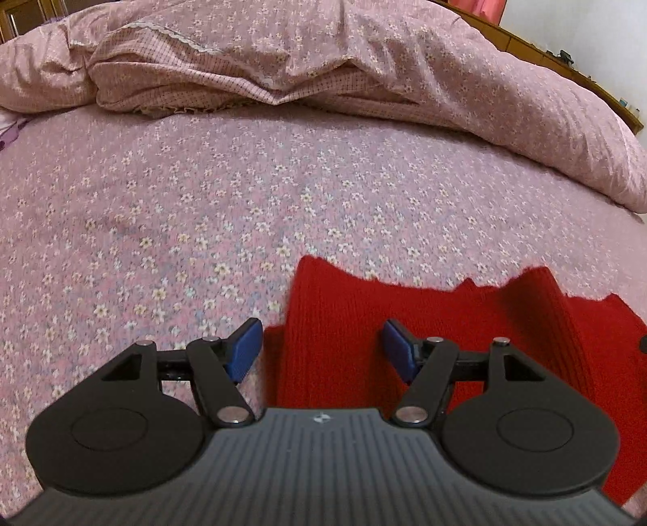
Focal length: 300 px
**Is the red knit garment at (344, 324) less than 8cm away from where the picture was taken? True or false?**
false

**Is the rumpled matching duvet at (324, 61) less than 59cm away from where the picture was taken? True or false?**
true

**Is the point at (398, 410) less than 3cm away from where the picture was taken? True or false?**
false

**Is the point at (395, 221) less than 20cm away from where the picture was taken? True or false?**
false

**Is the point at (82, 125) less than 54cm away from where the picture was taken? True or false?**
true

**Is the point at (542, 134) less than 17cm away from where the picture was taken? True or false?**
false

